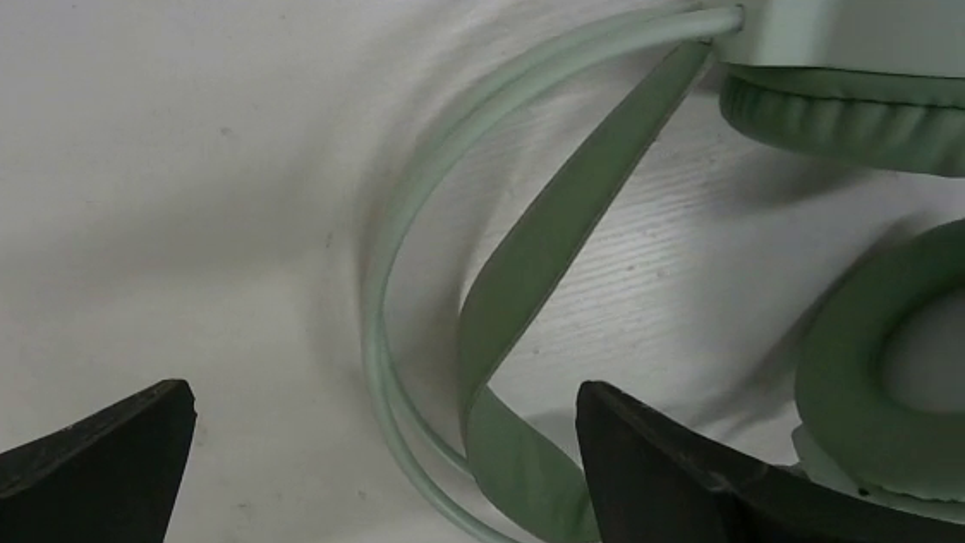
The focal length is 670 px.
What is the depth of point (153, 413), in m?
0.127
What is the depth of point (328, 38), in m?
0.198
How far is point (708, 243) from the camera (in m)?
0.232
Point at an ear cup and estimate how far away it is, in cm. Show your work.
Pixel: (871, 121)
Edge pixels: (840, 161), (847, 70)
Apparent size = √((847 − 840)² + (161 − 70)²) = 91 px
Actual size ≈ 2.0 cm
Distance from the camera = focal length × actual size / apparent size = 670 × 2.0 / 91 = 14.7 cm
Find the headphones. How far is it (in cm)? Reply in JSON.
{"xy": [840, 45], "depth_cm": 14.1}
